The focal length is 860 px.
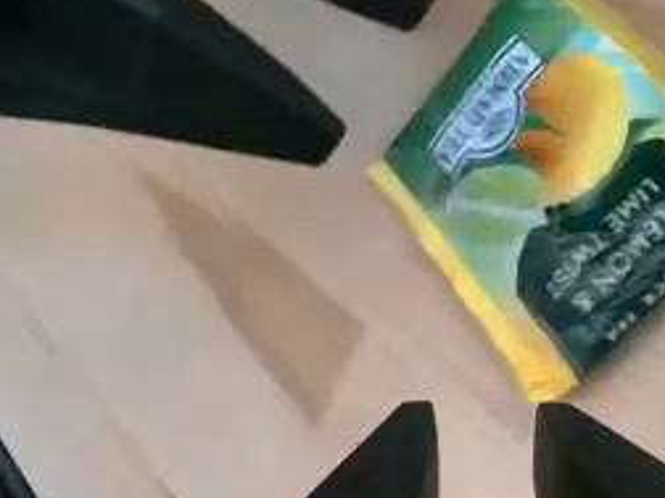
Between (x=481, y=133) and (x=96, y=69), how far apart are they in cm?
8.1

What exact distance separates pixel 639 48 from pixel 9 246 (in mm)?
259

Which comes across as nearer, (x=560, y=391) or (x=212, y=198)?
(x=560, y=391)

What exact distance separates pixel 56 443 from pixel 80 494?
0.023 meters

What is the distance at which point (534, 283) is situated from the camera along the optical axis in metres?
0.172

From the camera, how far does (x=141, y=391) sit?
0.273 metres

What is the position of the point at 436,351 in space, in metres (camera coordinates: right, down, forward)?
(0.024, 0.023, 0.192)

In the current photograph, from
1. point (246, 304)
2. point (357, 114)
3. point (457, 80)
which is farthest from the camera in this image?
point (246, 304)

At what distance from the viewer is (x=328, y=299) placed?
0.718ft

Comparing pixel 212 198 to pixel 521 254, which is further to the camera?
pixel 212 198

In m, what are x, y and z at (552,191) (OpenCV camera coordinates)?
(0.045, -0.012, 0.171)

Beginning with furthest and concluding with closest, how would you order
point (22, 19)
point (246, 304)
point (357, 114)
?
point (246, 304) → point (357, 114) → point (22, 19)

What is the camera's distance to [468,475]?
0.600 ft

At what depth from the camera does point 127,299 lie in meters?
0.283

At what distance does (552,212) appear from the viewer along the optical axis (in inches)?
6.72

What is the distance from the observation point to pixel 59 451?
0.993 ft

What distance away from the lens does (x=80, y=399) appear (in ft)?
0.973

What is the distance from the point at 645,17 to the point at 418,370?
9.0 cm

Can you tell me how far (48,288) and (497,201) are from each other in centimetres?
19.5

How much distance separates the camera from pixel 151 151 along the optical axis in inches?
11.08

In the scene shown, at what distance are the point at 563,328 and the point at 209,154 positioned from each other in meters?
0.132

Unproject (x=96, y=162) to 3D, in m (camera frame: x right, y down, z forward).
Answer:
(-0.080, -0.030, 0.304)

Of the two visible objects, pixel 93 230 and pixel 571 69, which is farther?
pixel 93 230
